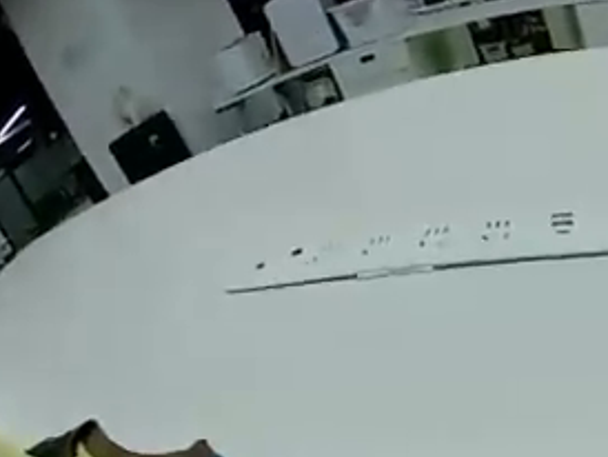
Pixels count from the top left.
(1) What depth does the camera see point (342, 85) at, in cm?
Solution: 217.6 centimetres
(2) I want to know how far point (311, 49) is from the camera. (in cm)
Solution: 222.8 centimetres
(3) how much further back is point (205, 74) compared to point (369, 327)
(in cm)
Solution: 256.1 centimetres
(4) is point (480, 429) behind point (103, 305) depth-wise
Solution: no
(5) Could you estimate how far point (180, 194) is from the camera, in cm?
Solution: 82.6 centimetres
(6) If you stretched a string from point (369, 327) straight to point (205, 74), how long would it be, in cm?
Solution: 284.3 centimetres
